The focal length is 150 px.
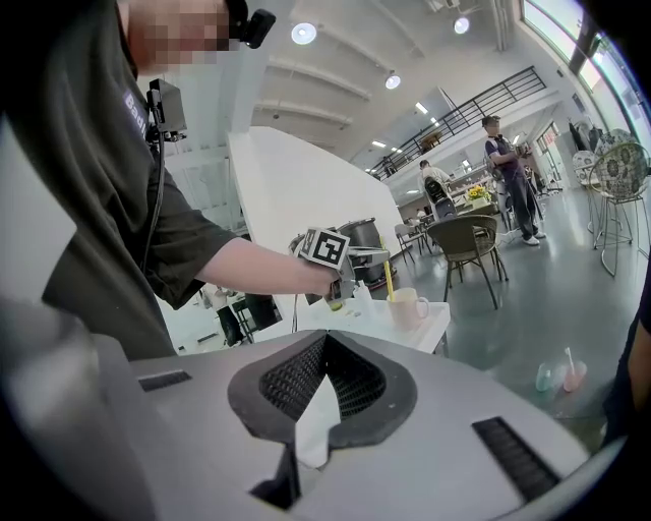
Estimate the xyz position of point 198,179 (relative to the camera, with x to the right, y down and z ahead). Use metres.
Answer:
(-2.042, -1.221, 1.869)

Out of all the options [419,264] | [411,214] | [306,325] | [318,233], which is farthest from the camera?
[411,214]

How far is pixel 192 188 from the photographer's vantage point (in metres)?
1.966

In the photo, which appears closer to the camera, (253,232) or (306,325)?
(306,325)

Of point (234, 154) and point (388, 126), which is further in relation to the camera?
point (388, 126)

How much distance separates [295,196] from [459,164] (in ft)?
19.072

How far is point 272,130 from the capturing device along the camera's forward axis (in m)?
2.491

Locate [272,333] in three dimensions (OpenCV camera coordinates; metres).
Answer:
(-0.280, 0.390, 0.707)

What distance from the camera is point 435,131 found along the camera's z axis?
3663 mm

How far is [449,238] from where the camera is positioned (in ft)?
3.001

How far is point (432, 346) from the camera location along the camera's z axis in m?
0.296

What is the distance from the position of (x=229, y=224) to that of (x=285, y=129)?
3548 mm

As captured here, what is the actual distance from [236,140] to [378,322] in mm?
1987

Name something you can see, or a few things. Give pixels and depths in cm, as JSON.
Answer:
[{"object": "cup", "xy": [411, 309], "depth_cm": 35.5}]

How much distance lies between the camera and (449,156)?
11.571 feet

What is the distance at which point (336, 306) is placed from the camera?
72.9 centimetres

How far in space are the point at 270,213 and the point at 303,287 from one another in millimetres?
1249

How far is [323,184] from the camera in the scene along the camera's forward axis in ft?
9.128
